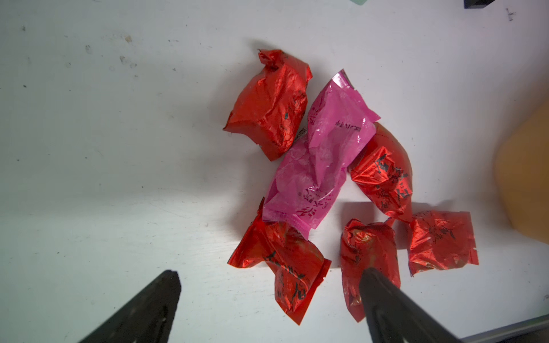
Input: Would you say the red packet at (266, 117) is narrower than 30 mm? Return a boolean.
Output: False
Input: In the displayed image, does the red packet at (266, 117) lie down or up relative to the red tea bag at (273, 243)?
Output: up
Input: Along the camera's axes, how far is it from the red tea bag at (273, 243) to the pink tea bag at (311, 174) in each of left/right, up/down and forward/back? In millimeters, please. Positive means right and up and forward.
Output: (30, 49, 5)
